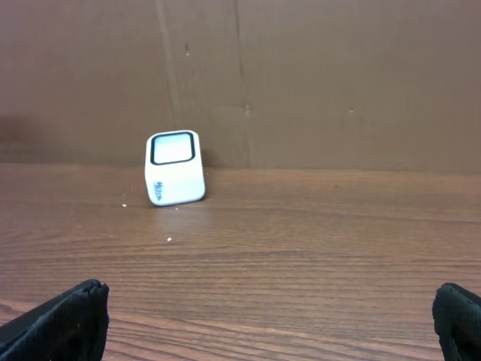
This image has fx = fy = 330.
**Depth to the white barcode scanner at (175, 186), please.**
51.4 centimeters.

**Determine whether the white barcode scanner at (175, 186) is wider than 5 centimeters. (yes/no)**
Yes.

